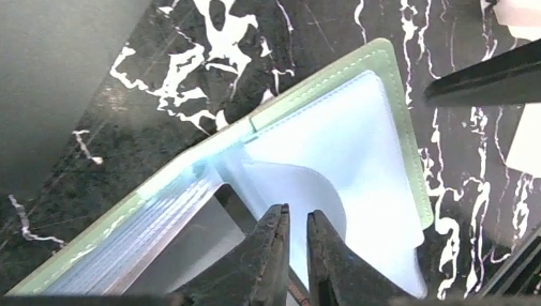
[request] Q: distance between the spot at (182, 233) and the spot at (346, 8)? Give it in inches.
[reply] 4.2 inches
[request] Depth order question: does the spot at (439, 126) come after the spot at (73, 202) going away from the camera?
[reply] yes
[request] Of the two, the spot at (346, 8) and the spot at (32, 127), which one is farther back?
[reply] the spot at (346, 8)
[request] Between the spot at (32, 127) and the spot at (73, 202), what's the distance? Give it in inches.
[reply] 1.7 inches
